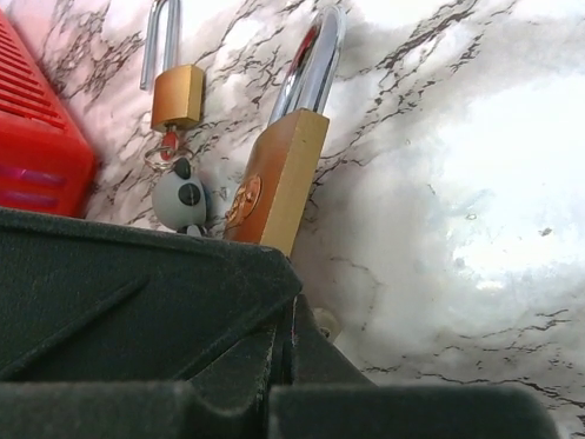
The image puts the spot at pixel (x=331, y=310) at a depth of 16.5 cm.
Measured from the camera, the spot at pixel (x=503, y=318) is 12.7 cm away.
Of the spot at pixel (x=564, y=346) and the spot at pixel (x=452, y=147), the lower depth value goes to the spot at pixel (x=564, y=346).
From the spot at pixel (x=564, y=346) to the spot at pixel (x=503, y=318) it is 1.7 cm.
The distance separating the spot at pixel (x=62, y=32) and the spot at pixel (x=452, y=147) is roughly 31.4 cm.
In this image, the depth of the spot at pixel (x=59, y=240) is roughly 9.5 cm.
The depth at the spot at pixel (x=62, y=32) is 34.3 cm.
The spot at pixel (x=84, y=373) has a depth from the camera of 9.3 cm.
